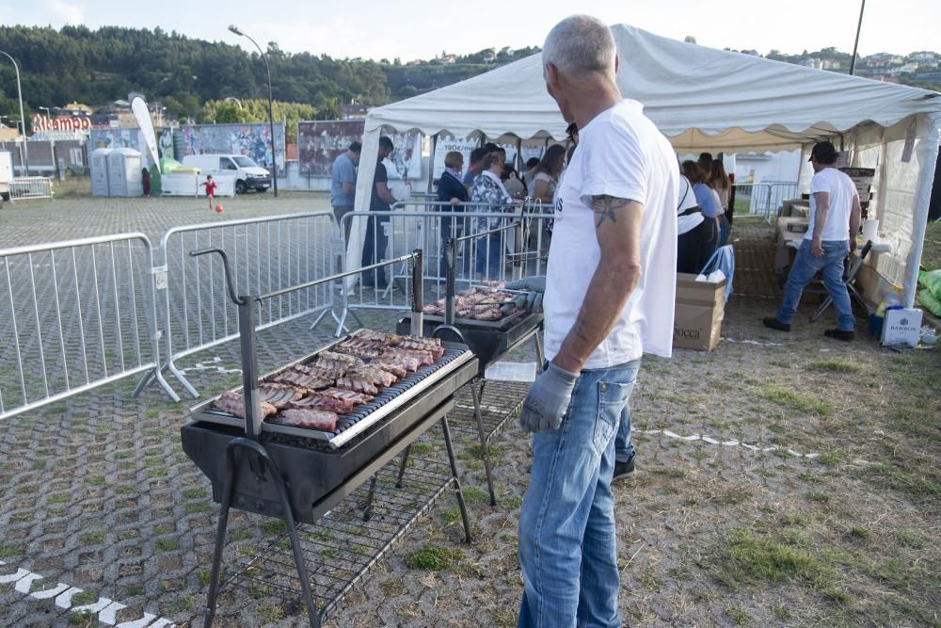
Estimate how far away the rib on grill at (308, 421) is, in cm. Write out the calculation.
Opposite edges: (279, 413), (337, 423)
Actual span ~ 21.2 cm
Apparent span = sqrt((337 - 279)**2 + (423 - 413)**2) = 59 px
Focal length ~ 650 px
Depth = focal length * actual span / apparent span = 650 * 21.2 / 59 = 233.6 cm
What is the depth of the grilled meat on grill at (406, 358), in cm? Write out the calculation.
Opposite edges: (379, 356), (433, 360)
Actual span ~ 26.7 cm
Apparent span = sqrt((433 - 379)**2 + (360 - 356)**2) = 54 px
Depth = focal length * actual span / apparent span = 650 * 26.7 / 54 = 321.4 cm
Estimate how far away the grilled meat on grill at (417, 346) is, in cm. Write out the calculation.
Opposite edges: (398, 338), (444, 349)
Actual span ~ 24.3 cm
Apparent span = sqrt((444 - 398)**2 + (349 - 338)**2) = 47 px
Depth = focal length * actual span / apparent span = 650 * 24.3 / 47 = 336.1 cm
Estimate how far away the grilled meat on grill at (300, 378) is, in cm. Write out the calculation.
Opposite edges: (277, 374), (330, 385)
Actual span ~ 23.6 cm
Apparent span = sqrt((330 - 277)**2 + (385 - 374)**2) = 54 px
Depth = focal length * actual span / apparent span = 650 * 23.6 / 54 = 284.1 cm
